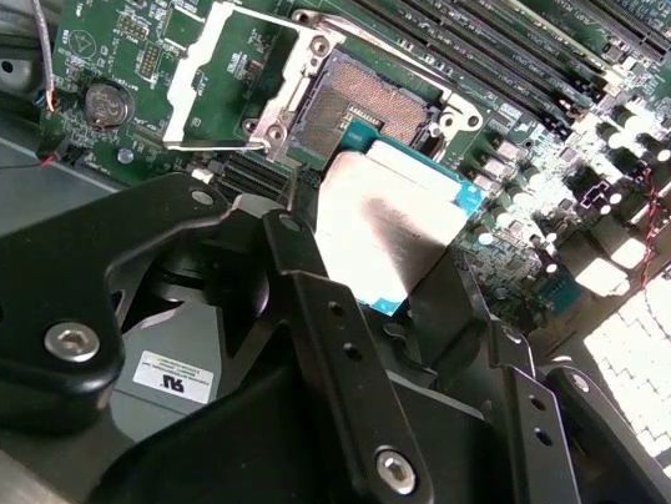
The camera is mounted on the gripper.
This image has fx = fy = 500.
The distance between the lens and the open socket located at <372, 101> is 0.236m.
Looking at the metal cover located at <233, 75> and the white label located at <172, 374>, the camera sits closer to the white label.
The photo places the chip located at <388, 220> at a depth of 0.147m.
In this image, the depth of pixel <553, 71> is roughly 0.225m.
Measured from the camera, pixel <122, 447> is 0.063m away.
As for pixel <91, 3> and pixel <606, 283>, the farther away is pixel <606, 283>.
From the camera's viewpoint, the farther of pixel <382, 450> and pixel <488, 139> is pixel <488, 139>.
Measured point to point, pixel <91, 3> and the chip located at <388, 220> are 0.173m apart.
